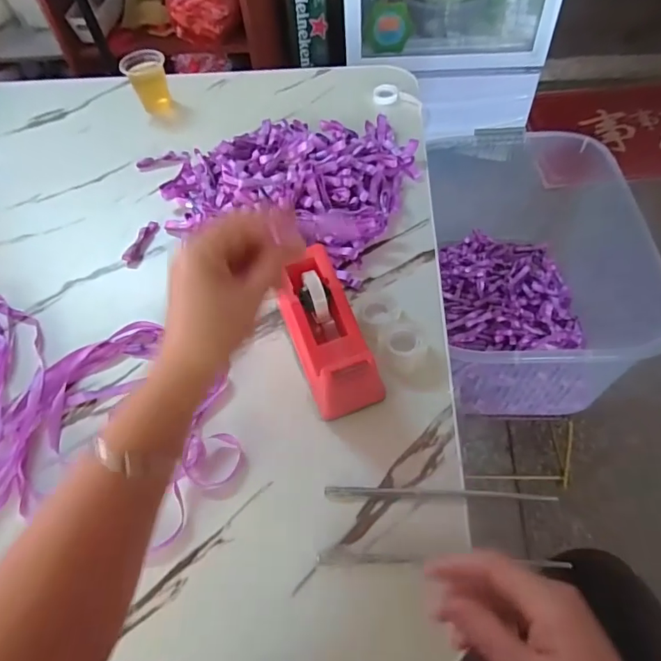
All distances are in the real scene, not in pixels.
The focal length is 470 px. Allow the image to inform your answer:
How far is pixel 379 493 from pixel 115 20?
76.42 inches

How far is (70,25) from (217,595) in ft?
5.92

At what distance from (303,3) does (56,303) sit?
1515mm

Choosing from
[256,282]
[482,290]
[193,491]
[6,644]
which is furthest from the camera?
[482,290]

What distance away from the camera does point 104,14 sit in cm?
165.2

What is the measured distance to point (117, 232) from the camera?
604 millimetres

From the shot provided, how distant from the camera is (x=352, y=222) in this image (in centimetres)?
52.7

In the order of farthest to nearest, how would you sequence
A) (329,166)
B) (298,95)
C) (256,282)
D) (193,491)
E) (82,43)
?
(82,43), (298,95), (329,166), (193,491), (256,282)

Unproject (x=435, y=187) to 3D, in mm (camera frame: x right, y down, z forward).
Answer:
(391, -530, 1760)

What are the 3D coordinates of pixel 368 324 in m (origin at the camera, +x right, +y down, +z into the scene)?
(0.038, -0.006, 0.476)

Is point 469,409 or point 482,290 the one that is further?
point 482,290

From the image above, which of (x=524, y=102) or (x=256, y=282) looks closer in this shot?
(x=256, y=282)

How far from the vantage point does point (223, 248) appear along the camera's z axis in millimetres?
287

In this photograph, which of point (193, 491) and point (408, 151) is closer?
point (193, 491)

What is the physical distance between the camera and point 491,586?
0.28 metres

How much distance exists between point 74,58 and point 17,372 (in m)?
1.51

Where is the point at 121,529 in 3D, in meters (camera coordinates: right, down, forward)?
(-0.113, 0.108, 0.257)

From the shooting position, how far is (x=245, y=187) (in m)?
0.54

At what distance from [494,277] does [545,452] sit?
0.46 m

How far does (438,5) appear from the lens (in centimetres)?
146.1

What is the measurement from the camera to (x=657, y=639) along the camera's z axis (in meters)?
0.49

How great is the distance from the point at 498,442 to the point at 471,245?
491mm

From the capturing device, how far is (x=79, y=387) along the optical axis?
463 mm
